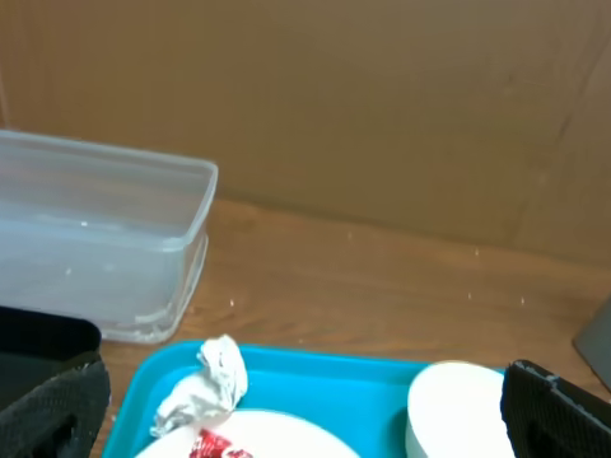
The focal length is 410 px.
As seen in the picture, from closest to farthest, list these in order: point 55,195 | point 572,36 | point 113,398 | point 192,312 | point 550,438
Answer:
point 550,438
point 113,398
point 192,312
point 55,195
point 572,36

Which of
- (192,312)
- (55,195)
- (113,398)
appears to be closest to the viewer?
(113,398)

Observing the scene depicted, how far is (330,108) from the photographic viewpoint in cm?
56.3

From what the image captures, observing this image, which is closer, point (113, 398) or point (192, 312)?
point (113, 398)

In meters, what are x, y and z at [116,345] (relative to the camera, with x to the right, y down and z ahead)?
(-0.163, 0.100, 0.355)

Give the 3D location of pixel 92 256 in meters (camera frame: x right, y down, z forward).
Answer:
(-0.167, 0.021, 0.323)

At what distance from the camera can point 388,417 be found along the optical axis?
1.101 feet

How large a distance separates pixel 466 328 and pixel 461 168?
0.803 feet

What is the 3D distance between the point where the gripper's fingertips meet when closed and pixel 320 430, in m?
0.222

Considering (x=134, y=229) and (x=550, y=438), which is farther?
(x=134, y=229)

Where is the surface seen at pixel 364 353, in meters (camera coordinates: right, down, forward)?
(0.057, 0.120, 0.401)

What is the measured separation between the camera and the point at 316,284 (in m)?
0.484

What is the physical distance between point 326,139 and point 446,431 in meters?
0.408

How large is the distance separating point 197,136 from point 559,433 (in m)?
0.578

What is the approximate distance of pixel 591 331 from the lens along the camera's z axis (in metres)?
0.449

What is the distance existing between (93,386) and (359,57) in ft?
1.714

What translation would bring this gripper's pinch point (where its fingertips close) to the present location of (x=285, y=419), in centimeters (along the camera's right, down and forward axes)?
(-1.3, 10.1, 19.8)

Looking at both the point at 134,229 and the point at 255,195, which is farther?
the point at 255,195

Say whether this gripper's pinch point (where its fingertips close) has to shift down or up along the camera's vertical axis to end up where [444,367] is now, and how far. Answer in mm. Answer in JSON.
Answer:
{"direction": "down", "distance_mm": 77}

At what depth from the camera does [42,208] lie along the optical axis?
18.87 inches

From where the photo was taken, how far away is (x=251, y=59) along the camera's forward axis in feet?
1.762

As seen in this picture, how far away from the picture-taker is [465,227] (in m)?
0.638

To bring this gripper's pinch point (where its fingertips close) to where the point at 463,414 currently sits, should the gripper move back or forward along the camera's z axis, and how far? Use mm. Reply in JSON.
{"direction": "forward", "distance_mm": 203}

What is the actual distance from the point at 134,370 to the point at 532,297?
1.606 feet

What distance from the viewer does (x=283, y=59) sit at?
53.5 centimetres

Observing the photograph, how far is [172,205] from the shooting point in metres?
0.475

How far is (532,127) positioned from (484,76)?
0.338ft
